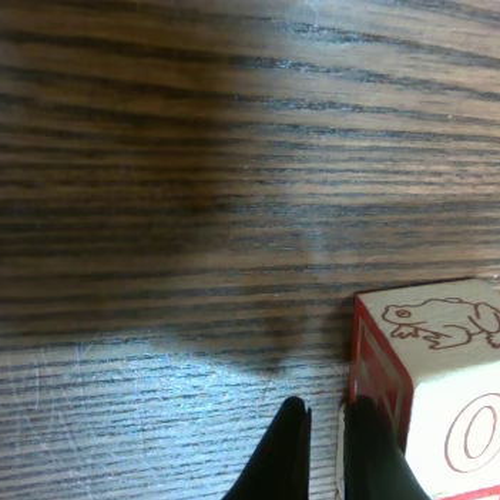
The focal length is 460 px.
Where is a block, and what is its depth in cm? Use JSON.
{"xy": [459, 368], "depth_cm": 7.8}
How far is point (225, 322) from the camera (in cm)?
9.6
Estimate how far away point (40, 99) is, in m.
0.07
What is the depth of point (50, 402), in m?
0.09
